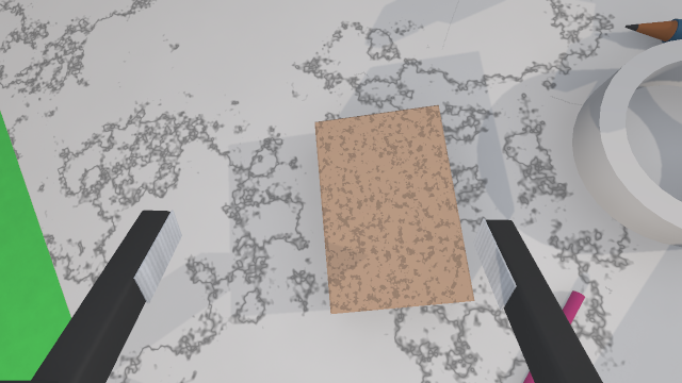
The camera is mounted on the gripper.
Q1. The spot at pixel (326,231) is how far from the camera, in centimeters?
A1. 16.3

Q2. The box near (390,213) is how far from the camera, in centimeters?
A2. 16.2

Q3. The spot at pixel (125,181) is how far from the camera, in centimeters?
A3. 21.0

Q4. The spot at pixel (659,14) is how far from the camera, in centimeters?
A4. 19.8

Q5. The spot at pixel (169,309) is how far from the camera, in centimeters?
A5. 18.8

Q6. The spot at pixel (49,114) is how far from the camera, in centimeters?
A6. 22.8

